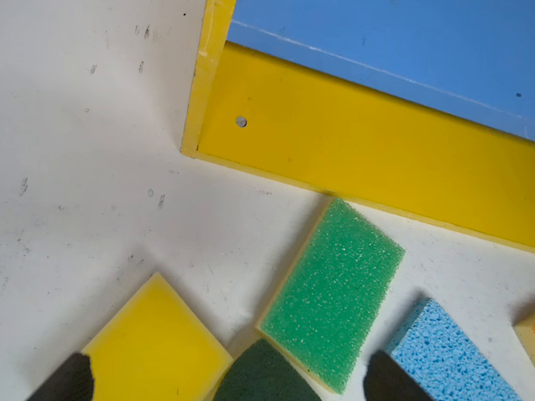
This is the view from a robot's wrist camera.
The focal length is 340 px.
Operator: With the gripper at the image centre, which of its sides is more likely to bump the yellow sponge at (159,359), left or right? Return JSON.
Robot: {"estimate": "left"}
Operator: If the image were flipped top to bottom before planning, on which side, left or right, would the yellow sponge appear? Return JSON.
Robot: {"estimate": "left"}
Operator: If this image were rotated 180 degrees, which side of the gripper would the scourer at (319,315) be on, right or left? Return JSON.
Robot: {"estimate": "left"}
